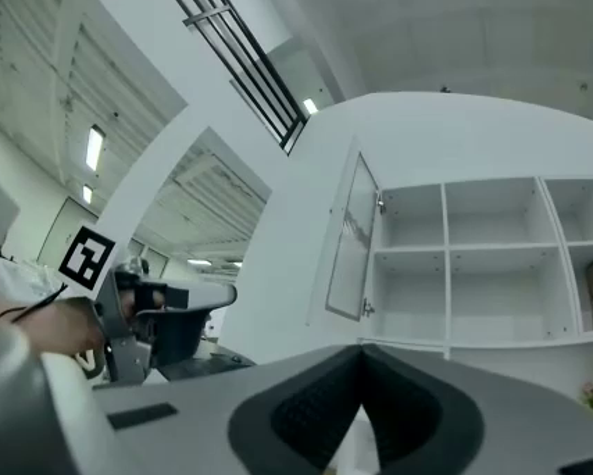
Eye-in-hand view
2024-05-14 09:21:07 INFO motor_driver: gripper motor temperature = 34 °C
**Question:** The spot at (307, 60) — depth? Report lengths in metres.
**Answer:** 3.572 m

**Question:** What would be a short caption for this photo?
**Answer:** Gripper view of an open wall cabinet

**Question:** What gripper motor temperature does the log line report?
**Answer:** The log line reports a gripper motor temperature of 34 °C.

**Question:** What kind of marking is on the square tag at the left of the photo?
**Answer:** A black and white fiducial marker pattern

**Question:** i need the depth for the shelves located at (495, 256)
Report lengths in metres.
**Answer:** 0.507 m

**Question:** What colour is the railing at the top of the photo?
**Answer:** Black

